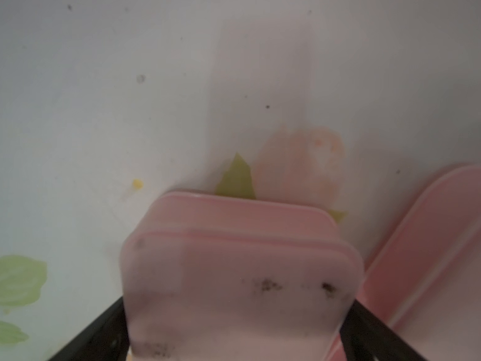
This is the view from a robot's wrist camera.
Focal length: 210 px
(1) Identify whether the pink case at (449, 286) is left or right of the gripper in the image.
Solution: Right, that's it.
